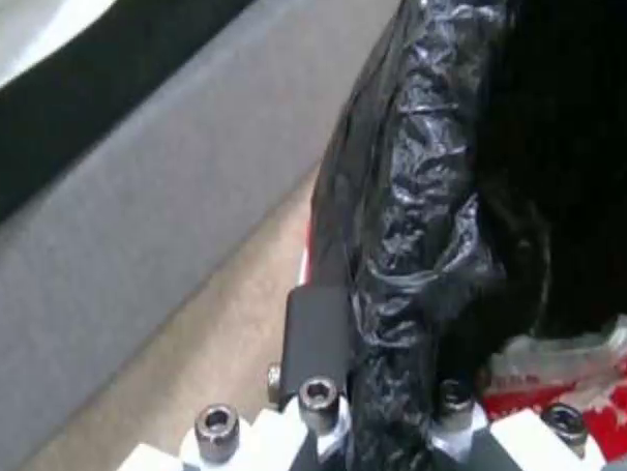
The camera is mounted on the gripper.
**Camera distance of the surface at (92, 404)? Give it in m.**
Roughly 0.479 m.

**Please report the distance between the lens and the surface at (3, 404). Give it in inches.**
Roughly 16.2 in.

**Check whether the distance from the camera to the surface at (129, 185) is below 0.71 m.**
Yes

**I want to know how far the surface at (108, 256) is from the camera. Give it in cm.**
Roughly 44.5 cm.

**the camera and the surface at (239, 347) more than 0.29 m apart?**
Yes

